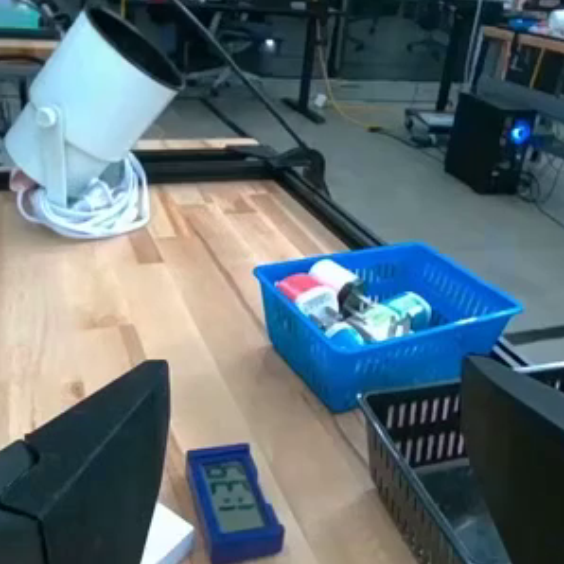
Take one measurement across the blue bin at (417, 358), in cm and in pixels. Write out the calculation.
Real span ≈ 16.2 cm
Edges: (274, 344), (505, 293)
Apparent span = √((505 - 274)² + (344 - 293)²) = 237 px
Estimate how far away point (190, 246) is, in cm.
59.7
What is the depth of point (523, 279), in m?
2.55
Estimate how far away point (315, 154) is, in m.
0.82
